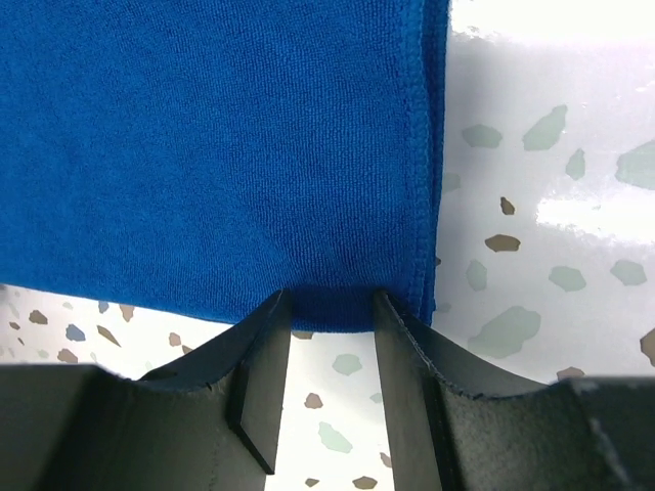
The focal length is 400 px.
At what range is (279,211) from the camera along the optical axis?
0.484ft

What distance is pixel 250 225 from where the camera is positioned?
155 millimetres

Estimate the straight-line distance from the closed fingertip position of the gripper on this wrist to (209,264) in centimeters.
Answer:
5.6

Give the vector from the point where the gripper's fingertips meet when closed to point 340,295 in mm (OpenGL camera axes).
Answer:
(3, 2, -2)

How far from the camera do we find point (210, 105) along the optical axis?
14.5 centimetres

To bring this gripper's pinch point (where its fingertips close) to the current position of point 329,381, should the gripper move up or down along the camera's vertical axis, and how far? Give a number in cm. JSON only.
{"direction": "down", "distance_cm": 4.0}

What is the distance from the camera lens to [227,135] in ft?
0.479

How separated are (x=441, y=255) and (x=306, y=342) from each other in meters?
0.074

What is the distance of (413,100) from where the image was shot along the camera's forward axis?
0.388 feet

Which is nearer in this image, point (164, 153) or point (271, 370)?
point (271, 370)

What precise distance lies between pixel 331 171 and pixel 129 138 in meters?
0.089

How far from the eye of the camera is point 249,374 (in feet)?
0.259

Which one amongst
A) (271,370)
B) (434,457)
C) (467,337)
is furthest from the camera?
(467,337)

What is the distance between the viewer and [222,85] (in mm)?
140

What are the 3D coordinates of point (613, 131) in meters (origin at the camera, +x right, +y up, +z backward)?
(0.076, 0.033, -0.109)

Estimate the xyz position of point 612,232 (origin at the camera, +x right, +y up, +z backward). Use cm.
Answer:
(8.2, 0.6, -11.8)

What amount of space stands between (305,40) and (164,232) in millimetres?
98

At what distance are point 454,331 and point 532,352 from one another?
0.027m

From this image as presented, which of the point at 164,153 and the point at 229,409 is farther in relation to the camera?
the point at 164,153

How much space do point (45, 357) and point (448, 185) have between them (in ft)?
0.944

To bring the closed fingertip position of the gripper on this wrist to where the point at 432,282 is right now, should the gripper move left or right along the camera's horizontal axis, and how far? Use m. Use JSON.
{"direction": "right", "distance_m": 0.035}

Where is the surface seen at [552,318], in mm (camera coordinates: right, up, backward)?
(72, -22, -134)

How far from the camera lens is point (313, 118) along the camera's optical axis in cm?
13.2

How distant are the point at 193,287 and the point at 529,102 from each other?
0.144 m

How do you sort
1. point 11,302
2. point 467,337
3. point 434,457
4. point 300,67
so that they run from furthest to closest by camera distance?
point 11,302 → point 467,337 → point 300,67 → point 434,457

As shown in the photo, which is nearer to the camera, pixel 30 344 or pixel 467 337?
pixel 467 337

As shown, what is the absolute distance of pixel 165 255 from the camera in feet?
0.575
